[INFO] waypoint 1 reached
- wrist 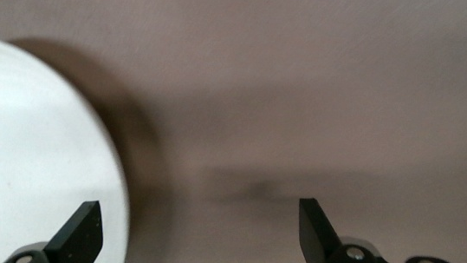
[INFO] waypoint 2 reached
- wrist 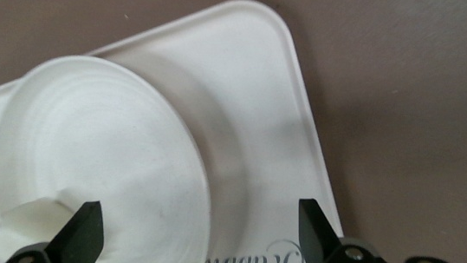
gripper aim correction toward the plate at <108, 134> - 78 mm left; 9 mm up
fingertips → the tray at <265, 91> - 85 mm
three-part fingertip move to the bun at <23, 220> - 142 mm left; 55 mm down; 87 mm forward
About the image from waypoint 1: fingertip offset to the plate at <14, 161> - 126 mm left; 2 mm up; 56 mm forward
